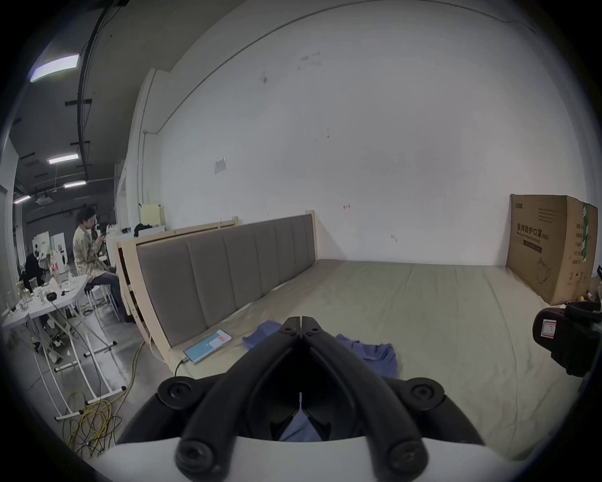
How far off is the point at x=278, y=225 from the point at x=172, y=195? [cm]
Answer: around 280.3 centimetres
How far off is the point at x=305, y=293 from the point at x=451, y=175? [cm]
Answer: around 114.8 centimetres
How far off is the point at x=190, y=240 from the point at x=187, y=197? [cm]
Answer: around 231.4 centimetres
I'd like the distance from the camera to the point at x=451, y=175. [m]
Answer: around 0.816 metres
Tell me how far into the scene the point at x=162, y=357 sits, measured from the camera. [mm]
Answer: around 393 millimetres
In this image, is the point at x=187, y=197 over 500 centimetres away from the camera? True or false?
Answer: false
